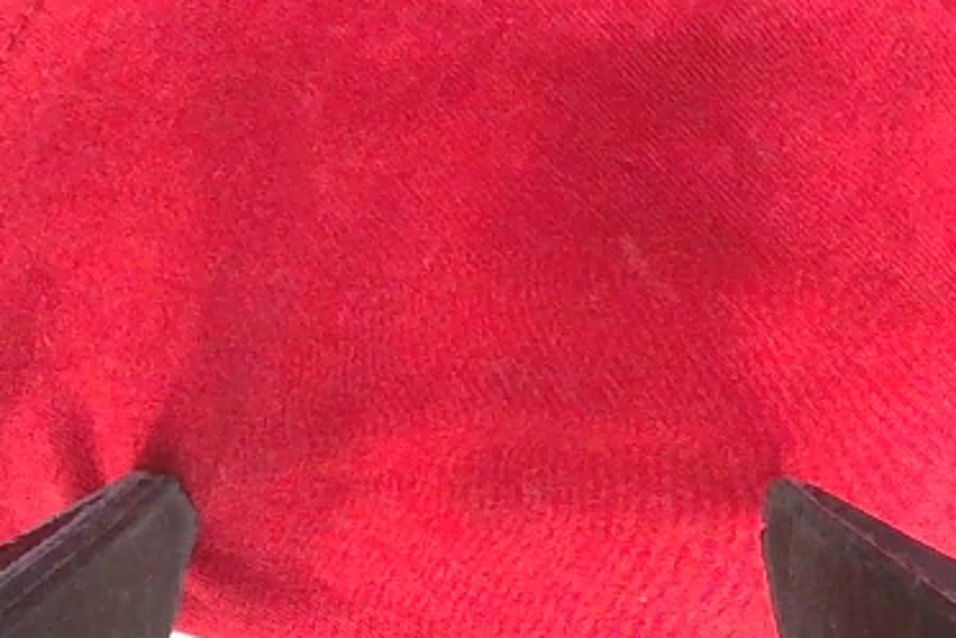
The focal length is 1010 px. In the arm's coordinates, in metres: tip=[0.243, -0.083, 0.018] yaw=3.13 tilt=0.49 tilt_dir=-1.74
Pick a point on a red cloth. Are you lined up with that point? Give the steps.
Red cloth: pixel (472, 165)
Spot straight below the gripper: (472, 505)
Gap right in the image ≈ 0.000 m
Gap up in the image ≈ 0.049 m
Image right, in the arm's axes = (cos(yaw), sin(yaw)) = (cos(3.13), sin(3.13)) = (-1.000, 0.012)
Image up, in the arm's axes = (-sin(yaw), cos(yaw)) = (-0.012, -1.000)
Move = gap right × image right + gap up × image up = 0.000 × (-1.000, 0.012) + 0.049 × (-0.012, -1.000) = (-0.001, -0.049) m
Goal = tip + move = (0.243, -0.083) + (-0.001, -0.049) = (0.242, -0.132) m
Length of the move = √((-0.001)² + (-0.049)²) = 0.049 m
Lined up (within 0.02 m)? 0.049 ≥ 0.02, so no
